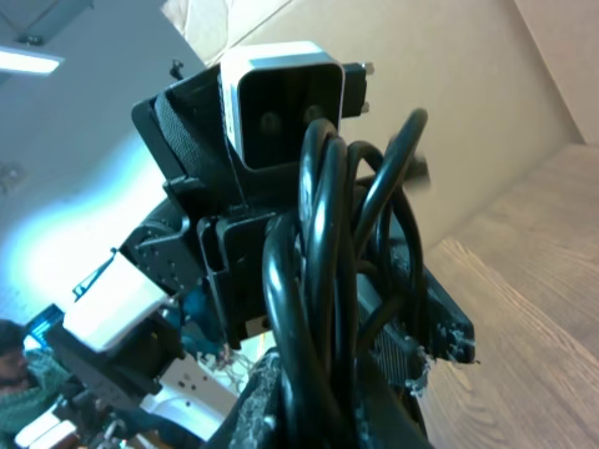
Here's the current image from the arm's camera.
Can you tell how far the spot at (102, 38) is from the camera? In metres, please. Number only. 3.590
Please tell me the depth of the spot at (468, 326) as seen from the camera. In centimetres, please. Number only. 11.9
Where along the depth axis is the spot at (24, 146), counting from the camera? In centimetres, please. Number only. 377.3
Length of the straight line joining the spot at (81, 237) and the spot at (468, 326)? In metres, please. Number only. 4.334
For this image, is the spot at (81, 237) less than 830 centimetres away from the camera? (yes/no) yes
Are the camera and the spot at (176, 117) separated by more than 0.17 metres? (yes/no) yes
